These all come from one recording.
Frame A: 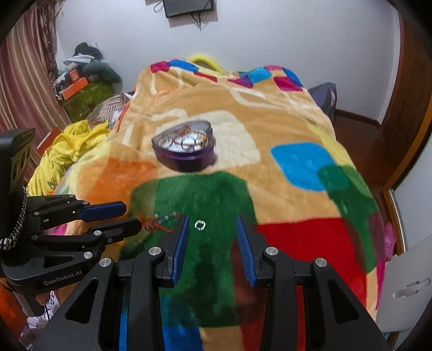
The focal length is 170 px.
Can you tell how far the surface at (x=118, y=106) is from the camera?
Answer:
Estimated at 905 millimetres.
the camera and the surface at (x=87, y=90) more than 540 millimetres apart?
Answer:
Yes
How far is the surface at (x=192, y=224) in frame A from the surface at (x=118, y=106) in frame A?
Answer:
That's roughly 1076 millimetres.
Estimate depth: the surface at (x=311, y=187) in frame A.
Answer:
It's about 180 millimetres away.
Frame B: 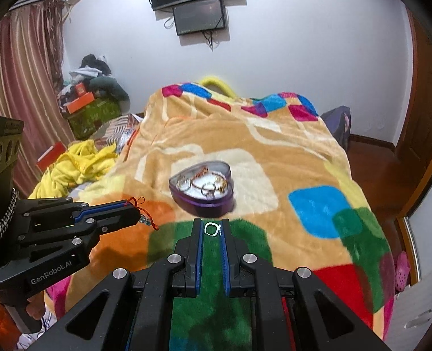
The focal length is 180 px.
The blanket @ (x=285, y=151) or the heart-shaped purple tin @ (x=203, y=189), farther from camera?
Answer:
It's the blanket.
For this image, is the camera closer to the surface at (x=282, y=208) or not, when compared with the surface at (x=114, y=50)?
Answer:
Yes
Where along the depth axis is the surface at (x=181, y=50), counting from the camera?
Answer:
That's 1200 millimetres.
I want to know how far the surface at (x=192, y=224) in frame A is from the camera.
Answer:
Depth: 172 millimetres.
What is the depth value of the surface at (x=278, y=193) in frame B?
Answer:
258 millimetres from the camera.
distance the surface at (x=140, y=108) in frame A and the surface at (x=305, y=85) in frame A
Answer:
Estimated: 1450 millimetres.
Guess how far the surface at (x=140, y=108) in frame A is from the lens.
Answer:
Its depth is about 537 millimetres.
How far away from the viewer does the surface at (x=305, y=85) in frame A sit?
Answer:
Estimated at 1190 millimetres.
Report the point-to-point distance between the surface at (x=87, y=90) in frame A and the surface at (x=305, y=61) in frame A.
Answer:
Roughly 2019 millimetres in a straight line.
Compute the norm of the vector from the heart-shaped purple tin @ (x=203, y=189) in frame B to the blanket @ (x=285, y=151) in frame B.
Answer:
My estimate is 194 millimetres.
